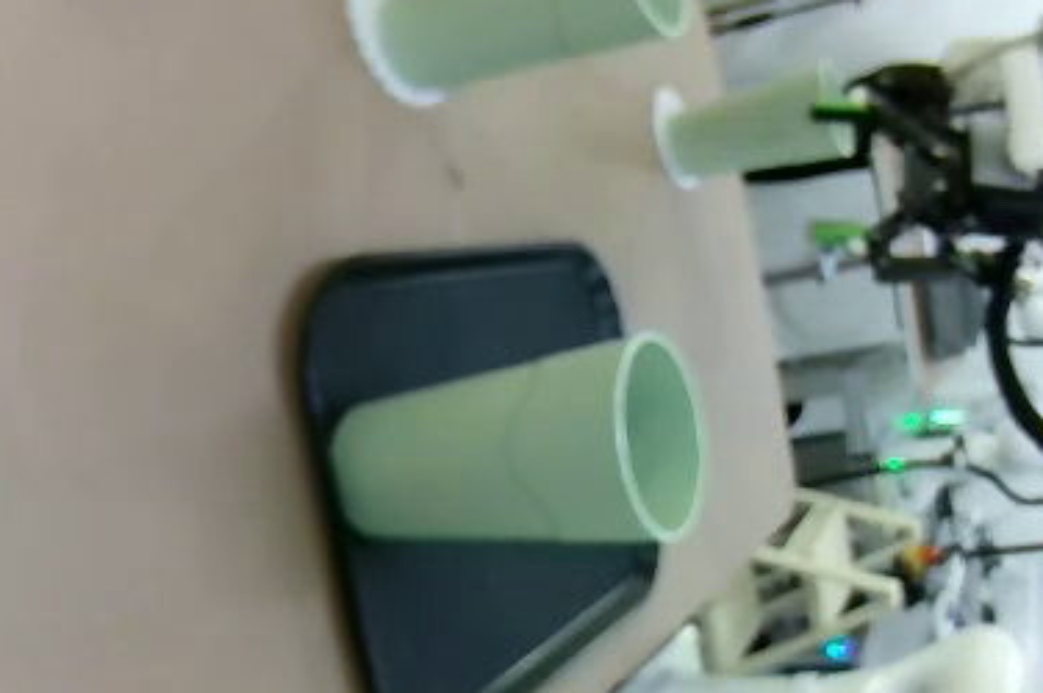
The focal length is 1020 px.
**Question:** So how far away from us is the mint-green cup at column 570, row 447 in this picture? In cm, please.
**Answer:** 39

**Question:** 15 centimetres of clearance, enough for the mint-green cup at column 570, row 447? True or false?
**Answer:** True

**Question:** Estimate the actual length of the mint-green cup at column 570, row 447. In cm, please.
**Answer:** 17

